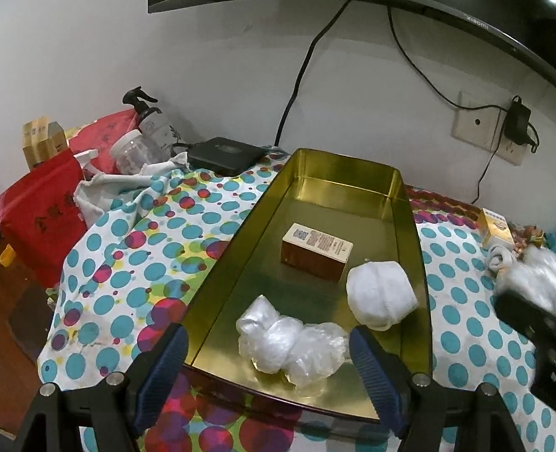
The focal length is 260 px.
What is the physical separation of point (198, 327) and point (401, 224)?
0.241 metres

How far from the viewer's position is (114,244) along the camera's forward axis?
10.91 inches

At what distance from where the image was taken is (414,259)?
20.6 cm

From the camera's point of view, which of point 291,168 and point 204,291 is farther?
point 291,168

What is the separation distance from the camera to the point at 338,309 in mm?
208

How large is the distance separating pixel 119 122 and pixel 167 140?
0.424 feet

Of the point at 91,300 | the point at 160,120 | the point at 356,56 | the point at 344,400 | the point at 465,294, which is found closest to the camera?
the point at 344,400

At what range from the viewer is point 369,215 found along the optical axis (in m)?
0.327

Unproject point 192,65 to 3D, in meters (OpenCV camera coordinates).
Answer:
(-0.158, -0.316, 0.409)

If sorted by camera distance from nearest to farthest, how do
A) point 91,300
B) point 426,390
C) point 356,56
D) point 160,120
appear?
point 426,390
point 91,300
point 356,56
point 160,120

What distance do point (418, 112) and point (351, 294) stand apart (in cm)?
35.3

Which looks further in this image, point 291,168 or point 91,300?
point 291,168

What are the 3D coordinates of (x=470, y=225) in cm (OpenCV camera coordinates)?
(31.7, -1.1, 34.0)

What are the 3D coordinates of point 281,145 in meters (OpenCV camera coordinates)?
(0.008, -0.152, 0.469)

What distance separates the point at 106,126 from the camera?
1.417 ft

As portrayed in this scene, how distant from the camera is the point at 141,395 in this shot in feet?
0.189

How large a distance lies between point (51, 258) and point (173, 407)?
11.39 inches

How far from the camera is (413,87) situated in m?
0.336

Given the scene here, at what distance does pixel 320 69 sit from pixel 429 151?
0.763 ft

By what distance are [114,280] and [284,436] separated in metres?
0.214

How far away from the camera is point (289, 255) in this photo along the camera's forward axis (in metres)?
0.240

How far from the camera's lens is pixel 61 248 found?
0.272 m

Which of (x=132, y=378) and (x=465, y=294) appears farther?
(x=465, y=294)
